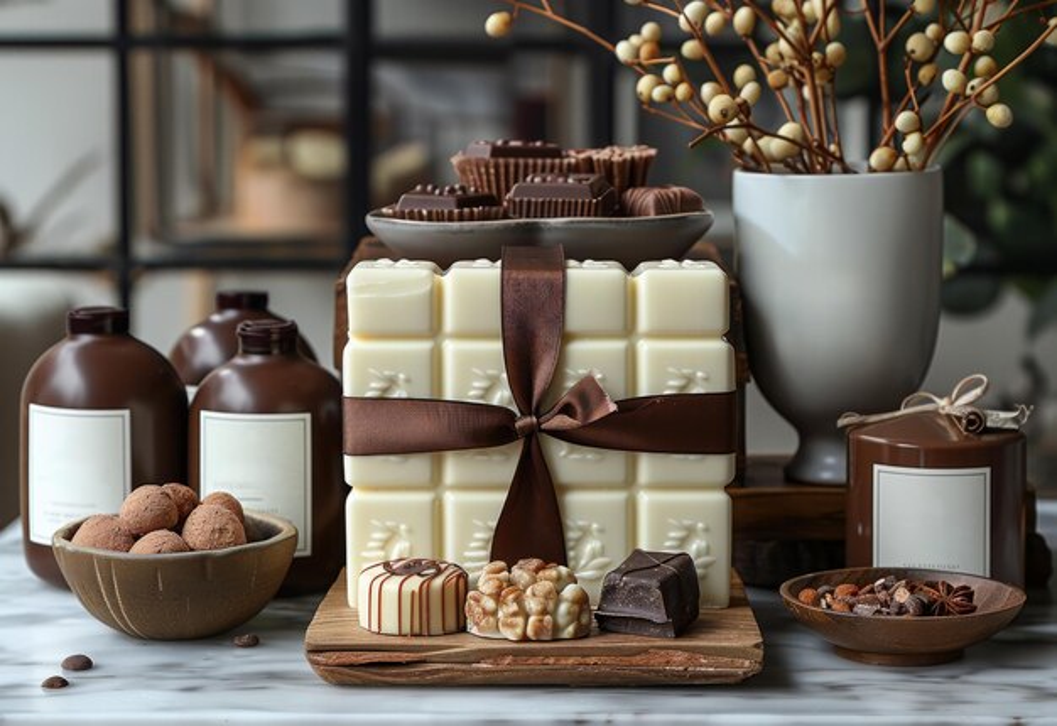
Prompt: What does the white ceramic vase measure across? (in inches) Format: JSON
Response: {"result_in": 3.4}

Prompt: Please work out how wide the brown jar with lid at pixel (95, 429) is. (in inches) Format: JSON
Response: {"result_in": 2.9}

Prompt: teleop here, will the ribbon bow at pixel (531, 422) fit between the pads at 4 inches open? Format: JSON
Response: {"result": false}

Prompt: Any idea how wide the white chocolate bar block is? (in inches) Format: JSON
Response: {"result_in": 6.1}

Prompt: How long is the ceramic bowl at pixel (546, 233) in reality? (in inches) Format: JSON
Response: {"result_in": 5.5}

